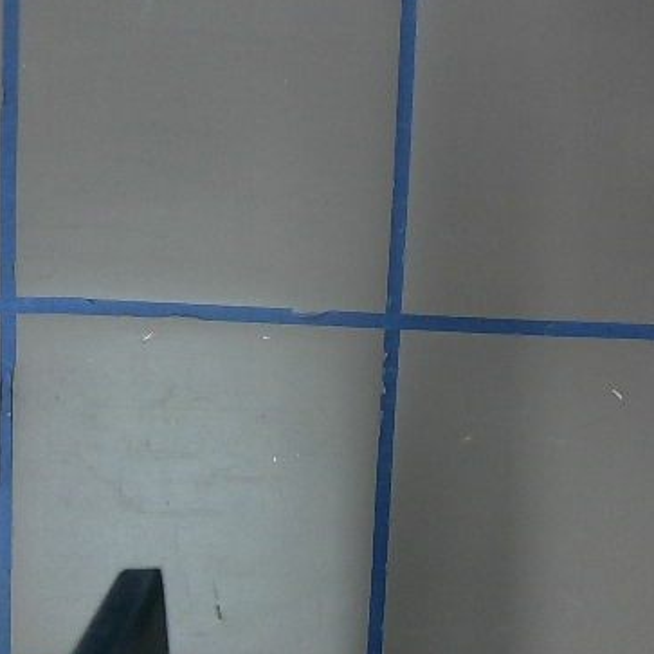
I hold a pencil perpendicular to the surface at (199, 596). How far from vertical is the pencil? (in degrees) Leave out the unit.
0

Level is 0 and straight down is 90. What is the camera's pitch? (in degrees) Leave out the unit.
88

